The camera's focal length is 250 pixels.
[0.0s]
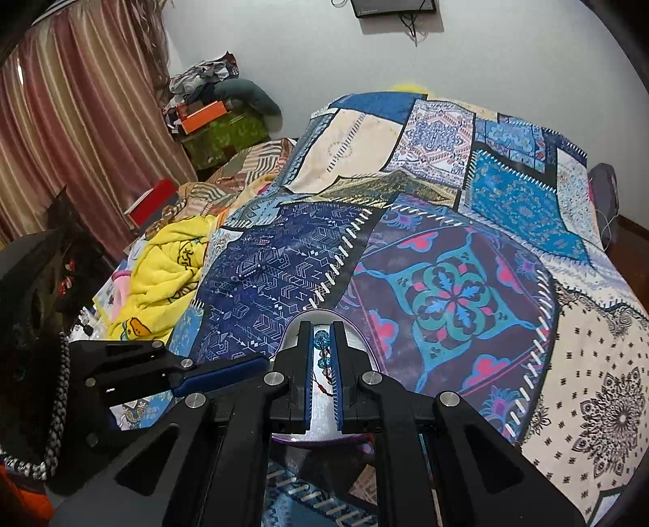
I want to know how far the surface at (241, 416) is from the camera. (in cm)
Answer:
6.0 cm
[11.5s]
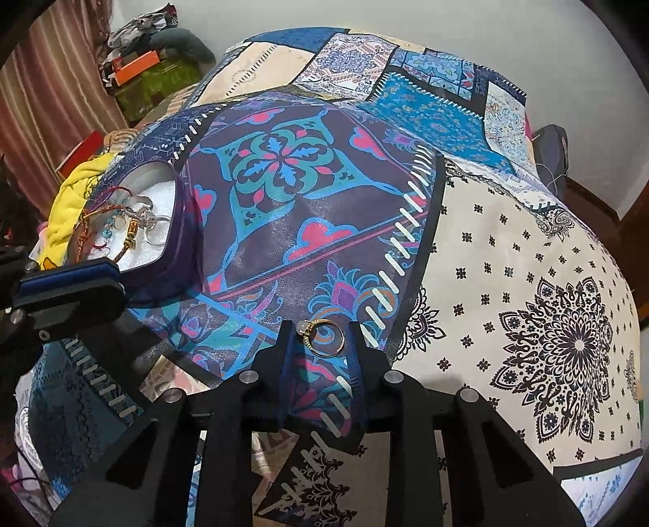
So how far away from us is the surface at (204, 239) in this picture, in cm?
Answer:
15.1 cm
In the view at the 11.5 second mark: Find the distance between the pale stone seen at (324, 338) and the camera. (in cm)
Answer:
12.4 cm
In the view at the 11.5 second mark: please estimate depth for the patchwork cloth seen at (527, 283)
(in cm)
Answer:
11.4 cm
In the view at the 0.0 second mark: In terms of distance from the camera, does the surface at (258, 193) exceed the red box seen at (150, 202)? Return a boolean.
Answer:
false
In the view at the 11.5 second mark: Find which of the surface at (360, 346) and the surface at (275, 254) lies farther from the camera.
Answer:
the surface at (275, 254)
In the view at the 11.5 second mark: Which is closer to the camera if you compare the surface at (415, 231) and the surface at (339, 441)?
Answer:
the surface at (339, 441)
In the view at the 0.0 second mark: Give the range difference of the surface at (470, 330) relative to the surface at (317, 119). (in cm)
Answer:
-40.3 cm
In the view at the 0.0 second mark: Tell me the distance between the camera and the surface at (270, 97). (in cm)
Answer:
139.5 cm
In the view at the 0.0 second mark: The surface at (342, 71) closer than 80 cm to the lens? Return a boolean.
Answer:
false
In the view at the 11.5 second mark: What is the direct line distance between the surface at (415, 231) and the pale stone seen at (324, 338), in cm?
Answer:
7.8 cm
